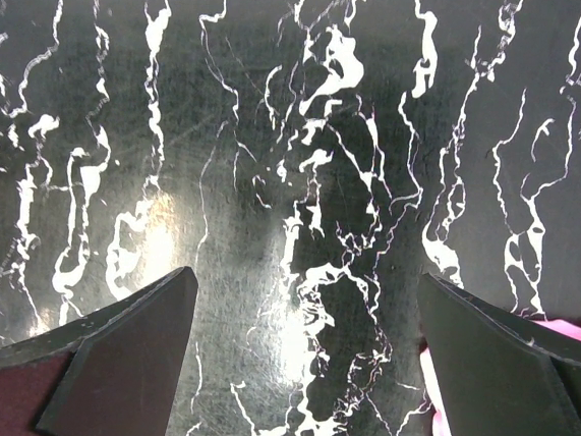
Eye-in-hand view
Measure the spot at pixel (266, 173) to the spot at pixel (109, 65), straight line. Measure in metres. 0.129m
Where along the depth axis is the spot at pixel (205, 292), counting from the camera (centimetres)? 27.9cm
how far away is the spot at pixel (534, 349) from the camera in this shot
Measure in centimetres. 7.5cm
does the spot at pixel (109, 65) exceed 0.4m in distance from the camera No
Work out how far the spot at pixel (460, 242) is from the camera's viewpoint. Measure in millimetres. 259mm
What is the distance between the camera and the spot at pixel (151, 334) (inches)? 4.3in
